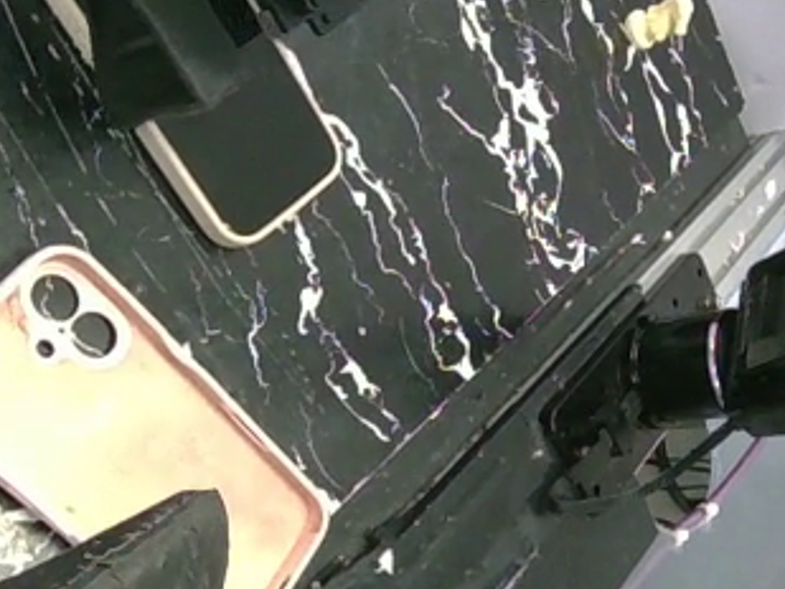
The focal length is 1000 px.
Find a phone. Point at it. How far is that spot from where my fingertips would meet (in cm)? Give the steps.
Where the fingertips would meet: at (512, 518), depth ≈ 14.9 cm
Phone: at (62, 387), depth ≈ 33.4 cm
Ahead = object depth − fingertip depth = 33.4 − 14.9 = 18.5 cm
Right of the fingertips ≈ -15.4 cm
Down from the fingertips ≈ -2.1 cm
Total distance = √(ahead² + right² + down²) = √(18.5² + (-15.4)² + (-2.1)²) = 24.2 cm
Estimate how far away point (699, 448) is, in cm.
48.1
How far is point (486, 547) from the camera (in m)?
0.492
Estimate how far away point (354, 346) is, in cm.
43.7
